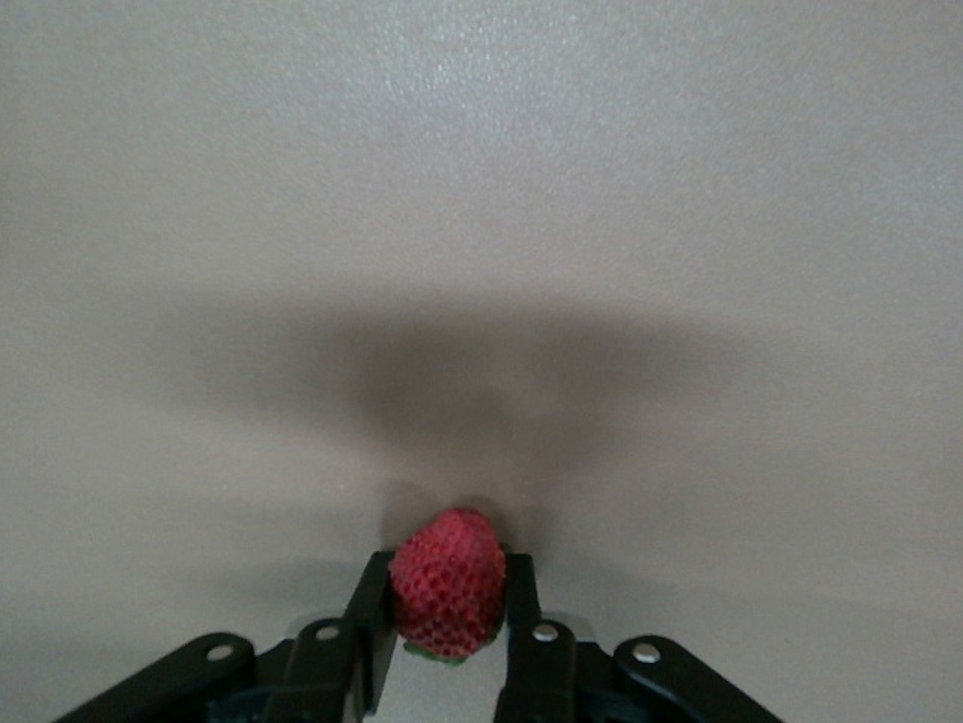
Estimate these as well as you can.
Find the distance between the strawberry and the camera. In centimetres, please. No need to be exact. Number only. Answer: 13
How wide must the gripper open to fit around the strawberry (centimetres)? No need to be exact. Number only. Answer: 3
